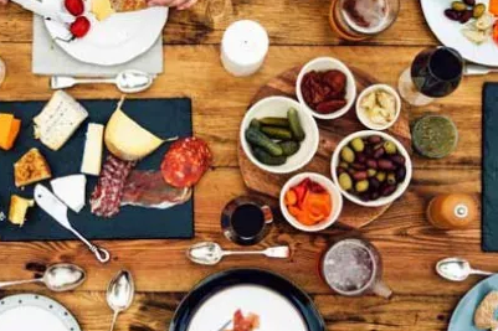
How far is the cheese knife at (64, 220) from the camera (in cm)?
179.0
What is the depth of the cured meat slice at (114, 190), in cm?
180.1
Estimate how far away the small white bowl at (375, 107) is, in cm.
178.0
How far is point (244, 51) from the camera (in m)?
1.775
